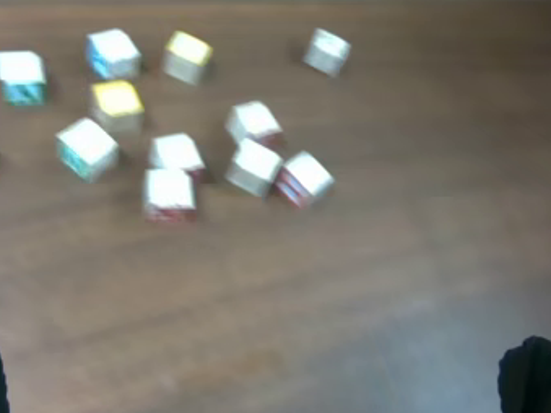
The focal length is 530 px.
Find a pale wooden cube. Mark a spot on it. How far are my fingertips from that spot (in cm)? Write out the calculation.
Where the fingertips would meet: at (256, 365), depth ≈ 9.5 cm
Pale wooden cube: at (252, 171), depth ≈ 44.0 cm
Ahead = object depth - fingertip depth = 44.0 - 9.5 = 34.5 cm
Right of the fingertips ≈ -0.7 cm
Down from the fingertips ≈ -4.0 cm
Straight-line distance = sqrt(ahead^2 + right^2 + down^2) = sqrt(34.5^2 + (-0.7)^2 + (-4.0)^2) = 34.7 cm
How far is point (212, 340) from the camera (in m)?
0.384
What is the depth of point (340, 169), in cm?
50.9
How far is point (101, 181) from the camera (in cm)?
42.5
